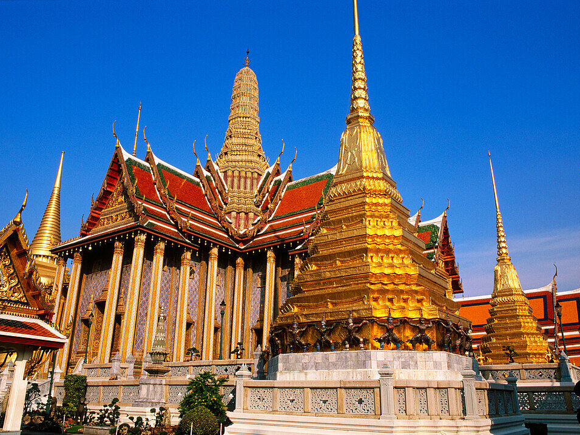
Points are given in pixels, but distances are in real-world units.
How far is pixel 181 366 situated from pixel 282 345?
5.12 meters

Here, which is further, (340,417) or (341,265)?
(341,265)

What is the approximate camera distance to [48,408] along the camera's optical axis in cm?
1320

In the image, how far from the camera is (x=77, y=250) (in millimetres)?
23835

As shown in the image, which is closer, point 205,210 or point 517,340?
point 517,340

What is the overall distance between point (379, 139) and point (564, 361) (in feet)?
26.3

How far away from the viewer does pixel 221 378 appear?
449 inches

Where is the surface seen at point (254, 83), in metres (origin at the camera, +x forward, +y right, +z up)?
(34.18, -2.31, 8.73)

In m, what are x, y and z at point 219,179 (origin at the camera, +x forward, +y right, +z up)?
(29.05, -3.91, 2.08)

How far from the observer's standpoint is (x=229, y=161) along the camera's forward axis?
30.3 metres

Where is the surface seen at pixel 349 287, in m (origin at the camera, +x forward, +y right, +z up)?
(12.78, 1.43, -1.71)

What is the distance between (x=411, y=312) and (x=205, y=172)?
19752mm

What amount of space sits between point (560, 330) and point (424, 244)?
21636 mm

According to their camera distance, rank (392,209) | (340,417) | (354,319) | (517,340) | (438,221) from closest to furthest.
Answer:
(340,417)
(354,319)
(392,209)
(517,340)
(438,221)

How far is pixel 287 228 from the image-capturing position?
2450 cm

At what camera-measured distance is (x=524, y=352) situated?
21765 mm

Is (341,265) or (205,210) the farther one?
(205,210)

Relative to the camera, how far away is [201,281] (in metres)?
23.9

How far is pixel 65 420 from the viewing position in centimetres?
1298

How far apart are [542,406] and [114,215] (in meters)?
18.1

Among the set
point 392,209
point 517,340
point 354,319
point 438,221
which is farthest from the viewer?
point 438,221

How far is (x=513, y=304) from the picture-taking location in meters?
23.3

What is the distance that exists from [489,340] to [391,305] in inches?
505
